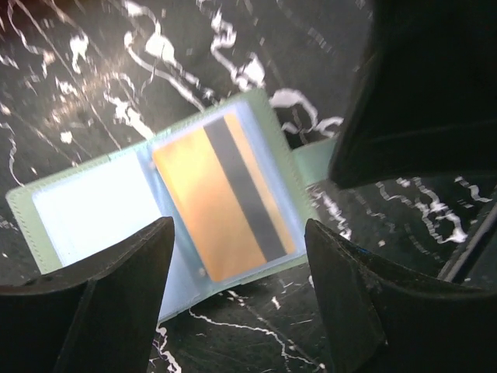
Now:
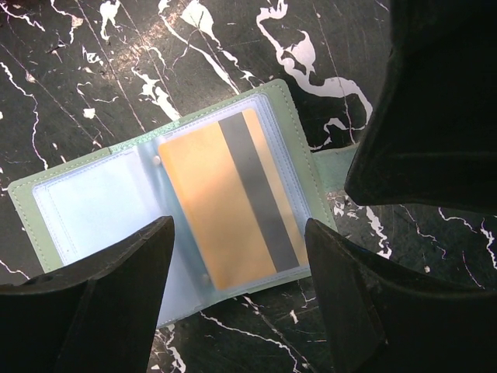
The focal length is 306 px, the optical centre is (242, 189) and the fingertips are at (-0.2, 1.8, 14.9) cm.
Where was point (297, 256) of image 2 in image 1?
[284, 246]
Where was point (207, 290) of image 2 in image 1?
[204, 282]
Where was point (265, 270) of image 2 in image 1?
[256, 261]
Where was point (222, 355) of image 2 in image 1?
[215, 351]
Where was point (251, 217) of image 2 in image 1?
[239, 212]
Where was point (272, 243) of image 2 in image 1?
[261, 236]
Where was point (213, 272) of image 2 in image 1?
[209, 266]
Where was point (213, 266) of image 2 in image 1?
[208, 261]
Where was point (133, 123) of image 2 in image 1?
[109, 144]
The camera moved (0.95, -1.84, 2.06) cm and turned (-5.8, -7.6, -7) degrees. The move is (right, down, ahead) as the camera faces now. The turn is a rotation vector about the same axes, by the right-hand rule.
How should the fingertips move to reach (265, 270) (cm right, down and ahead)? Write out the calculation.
In image 1: (256, 261)
Lens distortion: small
Without the rotation = (256, 261) rotated by (5.8, 7.6, 7) degrees = (289, 233)
Parallax in y = 233 - 270 = -37 px
Pixels from centre = 233 - 189 = 44 px
Depth = (focal length × move down - pixels from centre × move ahead) / parallax = (306 × (-1.84) - 44 × 2.06) / (-37) = (-563.04 - 90.64) / (-37) = -653.68 / (-37) = 17.7 cm
Right of the camera = (x - centre x) × depth / focal length = (265 - 242) × 17.7 / 306 = 1.3 cm
Down from the camera = (y - centre y) × depth / focal length = (270 - 189) × 17.7 / 306 = 4.7 cm
Offset = (right, down, depth) - fingertips = (1.3, 4.7, 17.7) - (-0.2, 1.8, 14.9) = (1.5, 2.9, 2.8) cm
Would the fingertips close on that exact spot? no
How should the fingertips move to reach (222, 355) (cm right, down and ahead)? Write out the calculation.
In image 1: (215, 351)
Lens distortion: small
Without the rotation = (215, 351) rotated by (5.8, 7.6, 7) degrees = (239, 311)
Parallax in y = 311 - 355 = -44 px
Pixels from centre = 311 - 189 = 122 px
Depth = (focal length × move down - pixels from centre × move ahead) / parallax = (306 × (-1.84) - 122 × 2.06) / (-44) = (-563.04 - 251.32) / (-44) = -814.36 / (-44) = 18.5 cm
Right of the camera ≈ -1.2 cm
Down from the camera ≈ 10.2 cm
Offset = (right, down, depth) - fingertips = (-1.2, 10.2, 18.5) - (-0.2, 1.8, 14.9) = (-1.0, 8.4, 3.6) cm
Would the fingertips close on that exact spot? no
